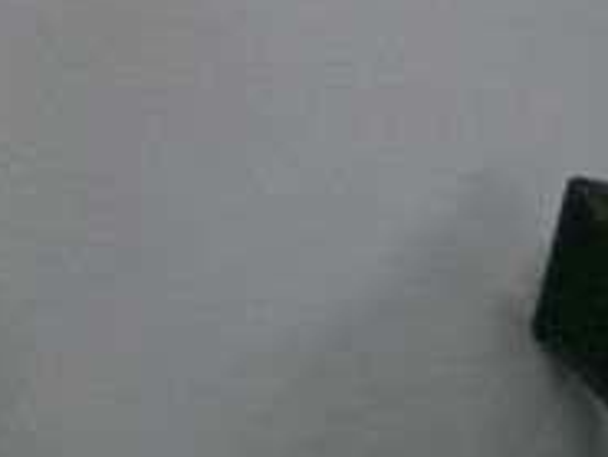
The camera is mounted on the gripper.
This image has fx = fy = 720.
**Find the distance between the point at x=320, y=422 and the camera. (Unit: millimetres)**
97 millimetres

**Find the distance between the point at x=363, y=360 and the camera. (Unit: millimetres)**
102 millimetres

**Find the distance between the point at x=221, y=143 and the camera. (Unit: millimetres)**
111 millimetres

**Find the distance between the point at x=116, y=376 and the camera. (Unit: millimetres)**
93 millimetres

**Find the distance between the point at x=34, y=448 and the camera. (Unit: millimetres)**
86 millimetres

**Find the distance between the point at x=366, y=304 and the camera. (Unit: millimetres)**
105 millimetres

